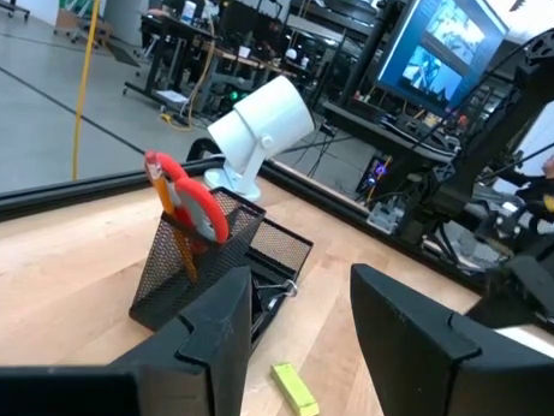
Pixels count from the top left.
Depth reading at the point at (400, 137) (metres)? About 1.23 m.
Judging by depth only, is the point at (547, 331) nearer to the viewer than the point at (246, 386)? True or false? false
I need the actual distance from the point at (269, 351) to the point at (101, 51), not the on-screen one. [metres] About 5.50 m, straight-line.
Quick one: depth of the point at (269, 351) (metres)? Close to 0.34 m.
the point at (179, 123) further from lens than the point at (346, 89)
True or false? true
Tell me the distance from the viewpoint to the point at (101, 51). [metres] That's 4.88 m.
